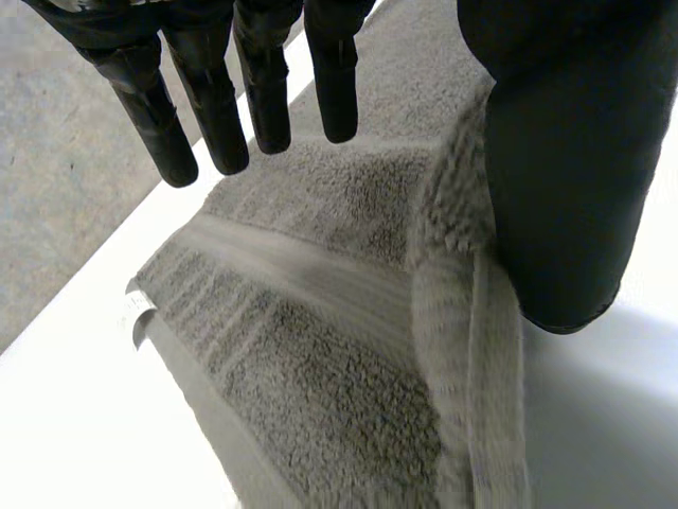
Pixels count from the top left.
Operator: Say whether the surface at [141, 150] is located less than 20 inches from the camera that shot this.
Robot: No.
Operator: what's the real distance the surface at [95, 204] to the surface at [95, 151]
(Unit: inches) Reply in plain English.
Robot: The distance from the surface at [95, 204] to the surface at [95, 151] is 3.0 inches.
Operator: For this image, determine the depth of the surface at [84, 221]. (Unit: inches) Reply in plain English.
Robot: Relative to the camera, the surface at [84, 221] sits at a depth of 23.6 inches.
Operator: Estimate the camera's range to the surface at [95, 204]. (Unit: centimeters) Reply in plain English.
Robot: The surface at [95, 204] lies at roughly 60.5 centimeters from the camera.
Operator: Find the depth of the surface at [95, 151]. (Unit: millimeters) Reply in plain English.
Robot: From the lens, the surface at [95, 151] is about 592 millimeters away.
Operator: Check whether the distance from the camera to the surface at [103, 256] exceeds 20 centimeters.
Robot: Yes.
